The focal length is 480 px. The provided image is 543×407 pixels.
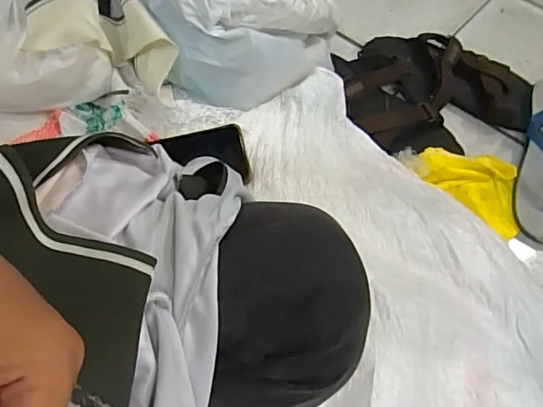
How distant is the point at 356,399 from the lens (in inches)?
17.21

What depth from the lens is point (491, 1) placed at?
0.863m

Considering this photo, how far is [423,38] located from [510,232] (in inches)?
12.23

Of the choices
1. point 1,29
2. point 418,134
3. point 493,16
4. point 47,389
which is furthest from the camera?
point 493,16

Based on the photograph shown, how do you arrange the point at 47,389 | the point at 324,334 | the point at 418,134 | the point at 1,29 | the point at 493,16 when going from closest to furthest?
the point at 47,389 → the point at 324,334 → the point at 1,29 → the point at 418,134 → the point at 493,16

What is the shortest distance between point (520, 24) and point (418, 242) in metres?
0.525

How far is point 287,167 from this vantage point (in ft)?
1.736

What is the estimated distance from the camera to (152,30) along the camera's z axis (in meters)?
0.543

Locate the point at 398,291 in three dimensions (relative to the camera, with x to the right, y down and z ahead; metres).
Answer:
(0.120, 0.084, 0.503)

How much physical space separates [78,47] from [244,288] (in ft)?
1.308

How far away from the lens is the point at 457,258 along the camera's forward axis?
1.778 ft

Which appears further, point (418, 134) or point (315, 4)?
point (418, 134)

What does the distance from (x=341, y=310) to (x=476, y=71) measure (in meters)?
0.601

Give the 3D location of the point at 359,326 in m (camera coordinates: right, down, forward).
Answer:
(0.046, 0.066, 0.280)

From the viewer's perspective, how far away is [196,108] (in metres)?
0.552

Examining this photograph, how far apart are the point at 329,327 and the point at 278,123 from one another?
0.346 m

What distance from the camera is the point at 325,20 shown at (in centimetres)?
59.3

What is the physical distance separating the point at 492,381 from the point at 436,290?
8.8cm

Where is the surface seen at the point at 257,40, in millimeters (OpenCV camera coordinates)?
(-18, -189, 540)

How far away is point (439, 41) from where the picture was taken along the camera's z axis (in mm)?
751

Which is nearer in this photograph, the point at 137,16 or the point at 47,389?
the point at 47,389

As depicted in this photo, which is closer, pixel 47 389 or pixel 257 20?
pixel 47 389

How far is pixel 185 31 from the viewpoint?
1.832ft
